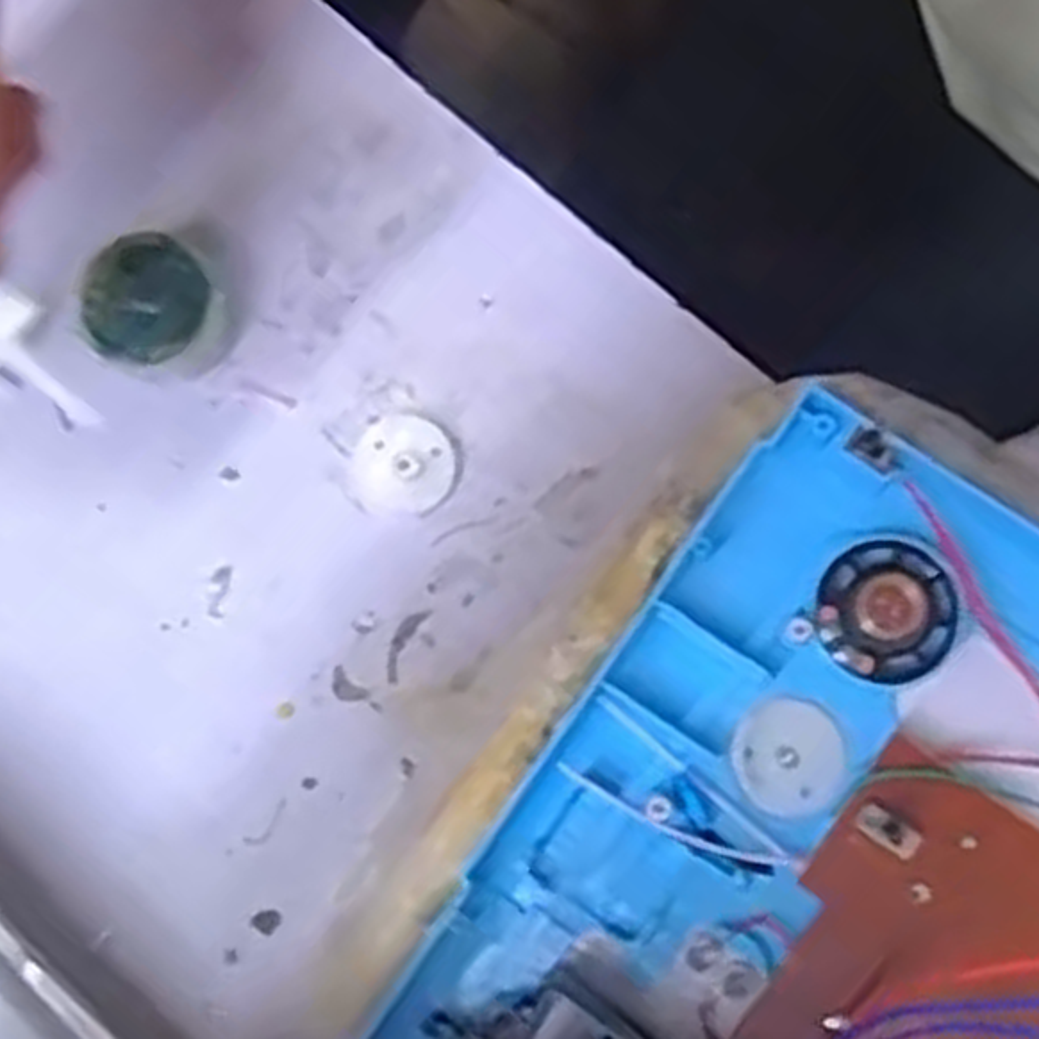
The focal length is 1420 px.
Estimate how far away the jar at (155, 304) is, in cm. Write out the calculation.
Edges: (78, 306), (231, 306)
Real size ≈ 3.5 cm
Size in the image = 231 - 78 = 153 px
Distance from the camera = focal length × real size / size in the image = 1420 × 3.5 / 153 = 32.5 cm
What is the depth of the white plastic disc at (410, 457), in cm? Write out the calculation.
Edges: (348, 463), (459, 463)
Real size ≈ 2.6 cm
Size in the image = 459 - 348 = 111 px
Distance from the camera = focal length × real size / size in the image = 1420 × 2.6 / 111 = 33.3 cm
